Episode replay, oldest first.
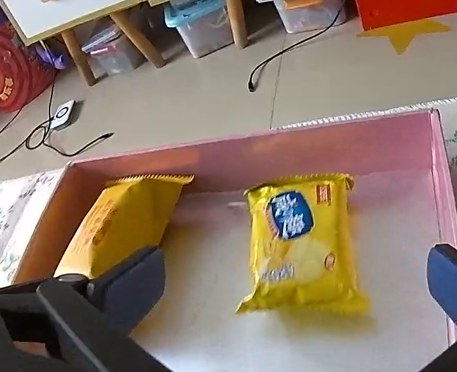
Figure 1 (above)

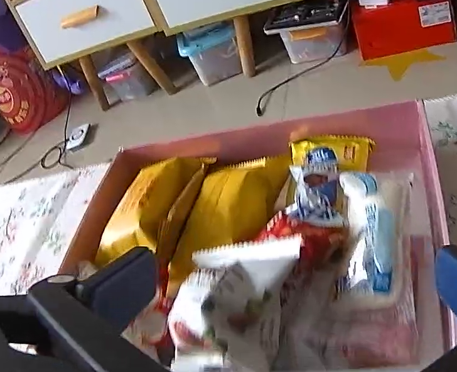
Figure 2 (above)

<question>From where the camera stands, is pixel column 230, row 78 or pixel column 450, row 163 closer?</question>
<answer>pixel column 450, row 163</answer>
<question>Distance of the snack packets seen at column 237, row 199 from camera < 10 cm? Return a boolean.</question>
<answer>False</answer>
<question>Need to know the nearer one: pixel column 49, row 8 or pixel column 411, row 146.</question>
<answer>pixel column 411, row 146</answer>
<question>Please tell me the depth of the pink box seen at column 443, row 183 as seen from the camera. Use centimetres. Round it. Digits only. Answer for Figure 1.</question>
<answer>21</answer>
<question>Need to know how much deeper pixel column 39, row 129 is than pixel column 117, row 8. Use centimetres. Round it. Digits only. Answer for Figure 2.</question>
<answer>37</answer>
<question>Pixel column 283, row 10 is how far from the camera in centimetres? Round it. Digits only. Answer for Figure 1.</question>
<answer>96</answer>
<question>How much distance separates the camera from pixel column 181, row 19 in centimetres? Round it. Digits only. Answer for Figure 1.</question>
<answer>103</answer>
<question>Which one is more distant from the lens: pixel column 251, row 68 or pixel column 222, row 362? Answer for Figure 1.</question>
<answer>pixel column 251, row 68</answer>
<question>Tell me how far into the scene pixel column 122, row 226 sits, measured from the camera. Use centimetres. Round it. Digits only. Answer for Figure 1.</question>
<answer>27</answer>
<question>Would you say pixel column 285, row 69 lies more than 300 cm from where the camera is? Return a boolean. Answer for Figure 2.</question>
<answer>False</answer>
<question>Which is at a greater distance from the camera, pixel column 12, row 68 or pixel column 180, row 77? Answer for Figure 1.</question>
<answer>pixel column 12, row 68</answer>
